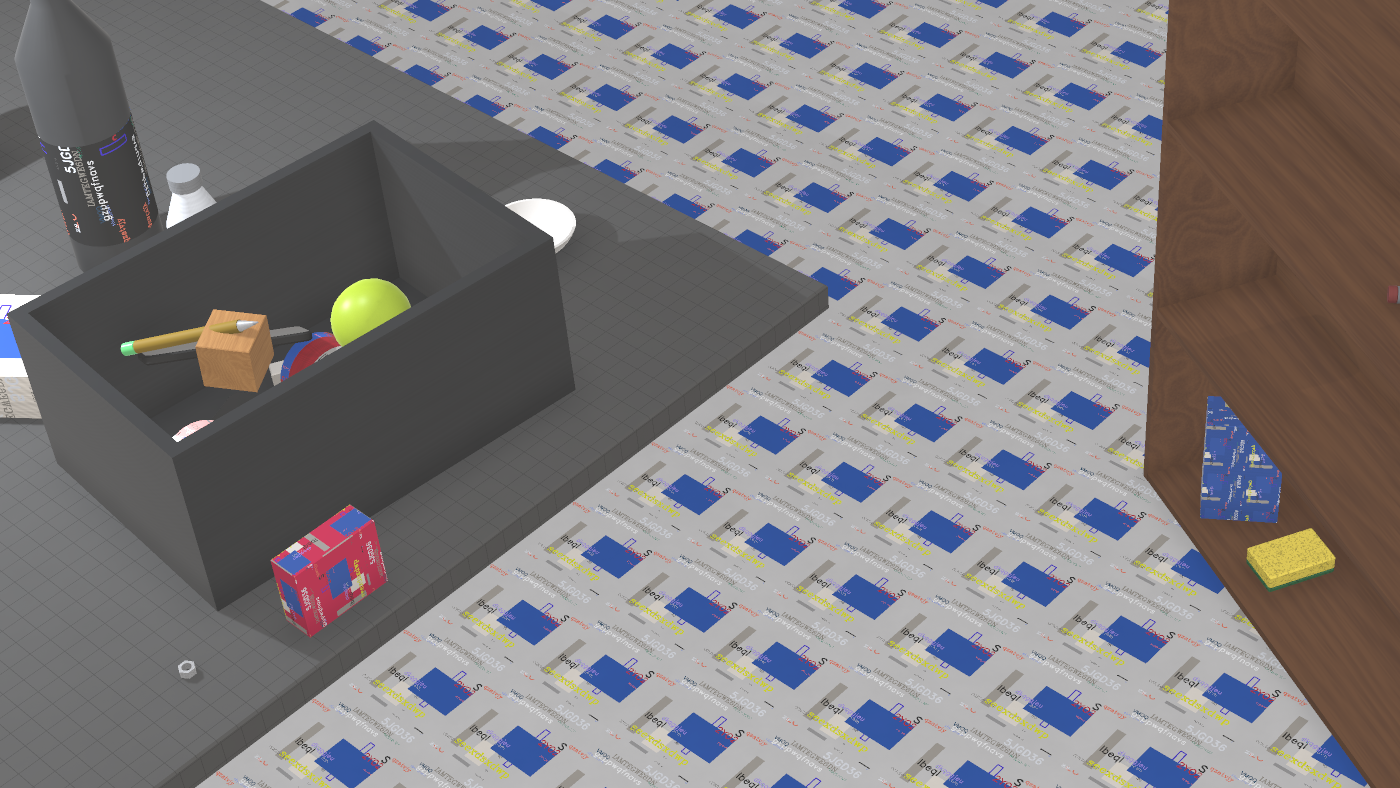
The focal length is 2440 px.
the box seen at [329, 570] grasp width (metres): 0.1
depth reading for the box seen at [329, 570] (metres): 1.9
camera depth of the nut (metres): 1.9
